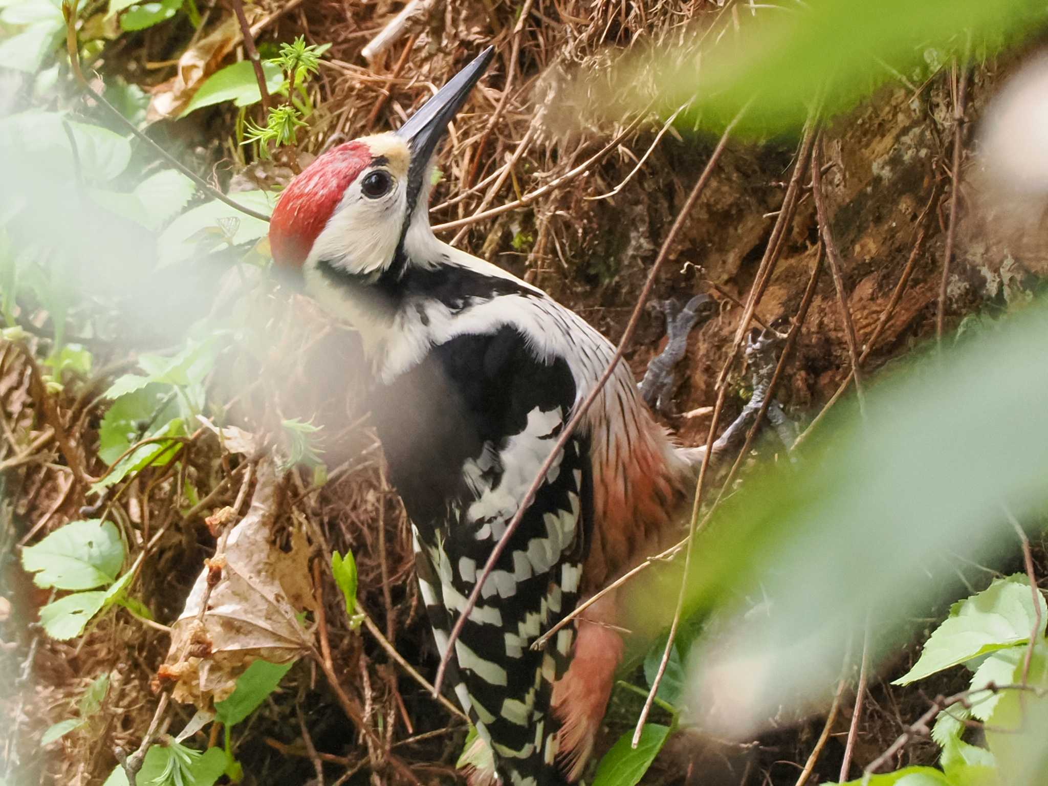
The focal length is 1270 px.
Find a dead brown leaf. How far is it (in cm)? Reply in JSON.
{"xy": [242, 606], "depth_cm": 34.2}
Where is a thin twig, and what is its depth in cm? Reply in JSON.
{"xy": [721, 398], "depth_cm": 25.0}
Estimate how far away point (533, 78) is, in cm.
37.0
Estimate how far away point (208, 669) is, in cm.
33.7
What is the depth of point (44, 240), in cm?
33.3
